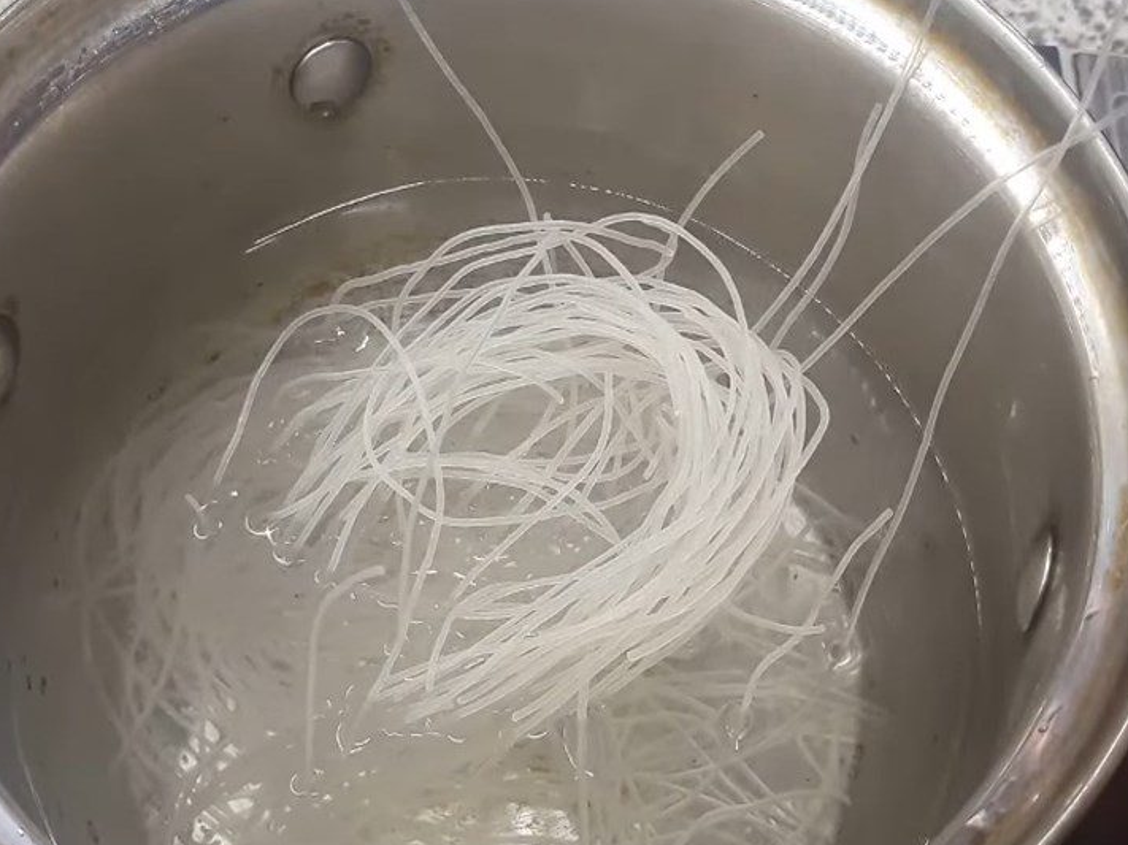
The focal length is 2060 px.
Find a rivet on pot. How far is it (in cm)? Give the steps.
Position in the image: (1035, 579)
Opposite edges: (1022, 630), (1047, 527)
Size in the image = sqrt((1047 - 1022)^2 + (630 - 527)^2) = 106 px
True size: about 1.5 cm
Depth = focal length * true size / size in the image = 2060 * 1.5 / 106 = 29.2 cm
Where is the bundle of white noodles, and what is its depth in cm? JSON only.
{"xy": [487, 627], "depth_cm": 33.4}
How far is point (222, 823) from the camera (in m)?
0.32
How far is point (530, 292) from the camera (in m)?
0.36
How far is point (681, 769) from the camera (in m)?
0.33
